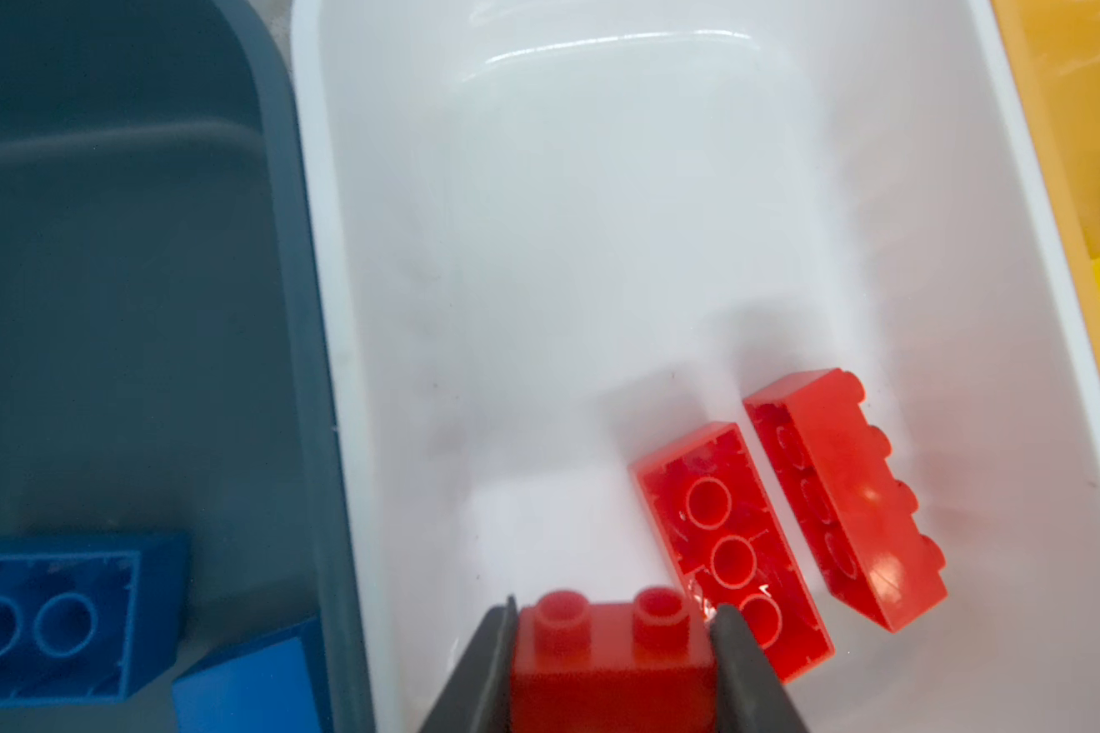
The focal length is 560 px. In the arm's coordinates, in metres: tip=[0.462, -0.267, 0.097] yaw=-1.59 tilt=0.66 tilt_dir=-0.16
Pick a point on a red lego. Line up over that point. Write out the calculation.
Red lego: at (611, 678)
Where the gripper would land: (606, 640)
Gap right in the image: about -0.002 m
Gap up in the image: about 0.001 m
Image right, in the arm's axes = (cos(yaw), sin(yaw)) = (cos(-1.59), sin(-1.59)) = (-0.019, -1.000)
Image up, in the arm's axes = (-sin(yaw), cos(yaw)) = (1.000, -0.019)
Move = gap right * image right + gap up * image up = -0.002 * (-0.019, -1.000) + 0.001 * (1.000, -0.019) = (0.001, 0.002) m
Goal = tip + move = (0.462, -0.267) + (0.001, 0.002) = (0.463, -0.265) m
Length of the move = sqrt(0.001^2 + 0.002^2) = 0.002 m
Lined up before moving (within 0.02 m)? 0.002 < 0.02, so yes
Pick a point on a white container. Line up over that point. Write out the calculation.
White container: at (602, 149)
Where the gripper would land: (606, 640)
Gap right in the image: about 0.007 m
Gap up in the image: about 0.118 m
Image right, in the arm's axes = (cos(yaw), sin(yaw)) = (cos(-1.59), sin(-1.59)) = (-0.019, -1.000)
Image up, in the arm's axes = (-sin(yaw), cos(yaw)) = (1.000, -0.019)
Move = gap right * image right + gap up * image up = 0.007 * (-0.019, -1.000) + 0.118 * (1.000, -0.019) = (0.118, -0.009) m
Goal = tip + move = (0.462, -0.267) + (0.118, -0.009) = (0.580, -0.276) m
Length of the move = sqrt(0.118^2 + (-0.009)^2) = 0.118 m
Lined up before moving (within 0.02 m)? 0.118 >= 0.02, so no
